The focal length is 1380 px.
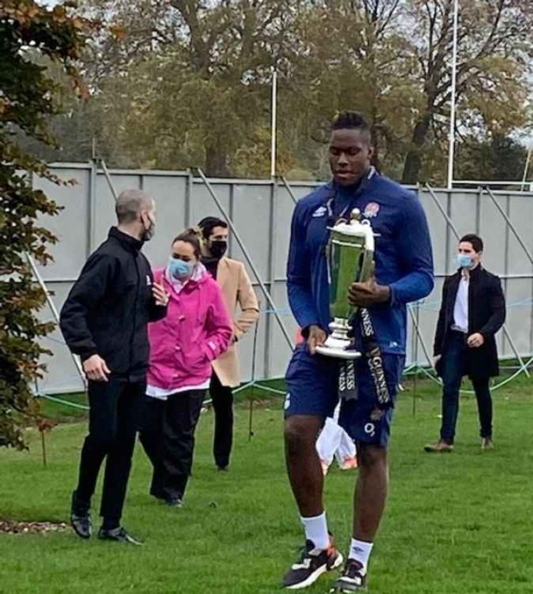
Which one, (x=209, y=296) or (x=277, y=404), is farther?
(x=277, y=404)

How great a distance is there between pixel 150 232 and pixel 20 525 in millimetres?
2286

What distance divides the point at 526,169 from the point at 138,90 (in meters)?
14.7

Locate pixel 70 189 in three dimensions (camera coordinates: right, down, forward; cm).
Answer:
(-272, -149, 1914)

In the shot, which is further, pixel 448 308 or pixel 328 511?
pixel 448 308

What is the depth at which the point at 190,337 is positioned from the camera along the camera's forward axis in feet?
33.9

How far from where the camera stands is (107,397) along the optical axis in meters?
8.08

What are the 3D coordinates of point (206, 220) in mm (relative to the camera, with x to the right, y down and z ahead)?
(-537, -680, 12297)

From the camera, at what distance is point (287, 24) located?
43781 mm

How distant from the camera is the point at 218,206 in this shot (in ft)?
68.8

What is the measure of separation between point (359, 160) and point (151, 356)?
3.98 m

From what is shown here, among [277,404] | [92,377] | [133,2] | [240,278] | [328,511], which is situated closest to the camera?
[92,377]

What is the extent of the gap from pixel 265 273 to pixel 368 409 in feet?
50.5

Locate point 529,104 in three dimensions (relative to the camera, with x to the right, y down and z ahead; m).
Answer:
(9.05, -6.61, 47.56)

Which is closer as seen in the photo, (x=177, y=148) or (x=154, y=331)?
(x=154, y=331)

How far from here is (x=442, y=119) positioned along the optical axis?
48531 millimetres

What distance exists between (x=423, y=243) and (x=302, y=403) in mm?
964

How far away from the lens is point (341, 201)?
6.75 meters

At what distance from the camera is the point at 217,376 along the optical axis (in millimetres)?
12227

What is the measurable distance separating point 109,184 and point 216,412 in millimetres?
7827

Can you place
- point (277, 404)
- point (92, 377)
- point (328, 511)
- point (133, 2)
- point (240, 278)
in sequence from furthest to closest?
1. point (133, 2)
2. point (277, 404)
3. point (240, 278)
4. point (328, 511)
5. point (92, 377)

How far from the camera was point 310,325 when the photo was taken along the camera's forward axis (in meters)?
6.73

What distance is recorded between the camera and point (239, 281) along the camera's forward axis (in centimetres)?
1252
